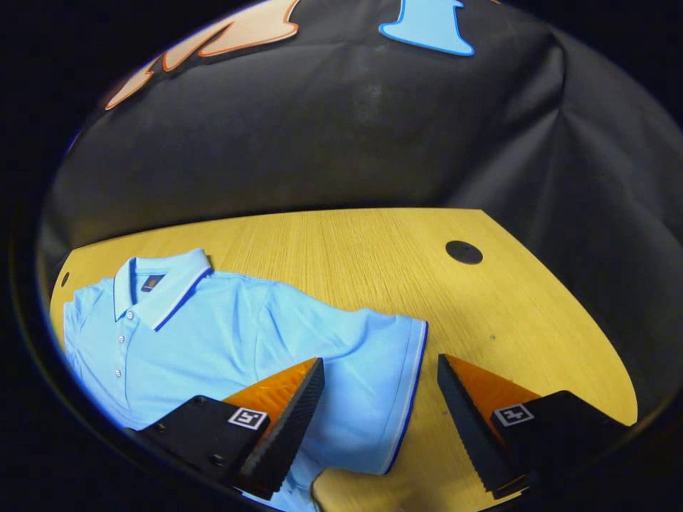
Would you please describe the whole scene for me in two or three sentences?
A light blue polo shirt with a collar and buttons lies on a light wooden table, in front of a black backdrop. Two dark gripper fingers with orange inner parts and black-and-white markers reach in from the bottom of the view. Parts of some orange-toned and blue cutout shapes can be seen along the top.
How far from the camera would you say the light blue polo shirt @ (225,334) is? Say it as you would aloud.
seven inches
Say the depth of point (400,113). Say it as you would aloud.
ten inches
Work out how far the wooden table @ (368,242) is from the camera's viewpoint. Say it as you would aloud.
eleven inches
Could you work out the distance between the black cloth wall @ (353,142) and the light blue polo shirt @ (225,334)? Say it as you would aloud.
twelve inches
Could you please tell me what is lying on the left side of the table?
It is a short-sleeved polo shirt.
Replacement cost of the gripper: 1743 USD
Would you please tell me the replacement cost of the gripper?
The replacement cost of the gripper is 1743 USD.
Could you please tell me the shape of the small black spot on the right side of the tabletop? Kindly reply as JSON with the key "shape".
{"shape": "oval"}
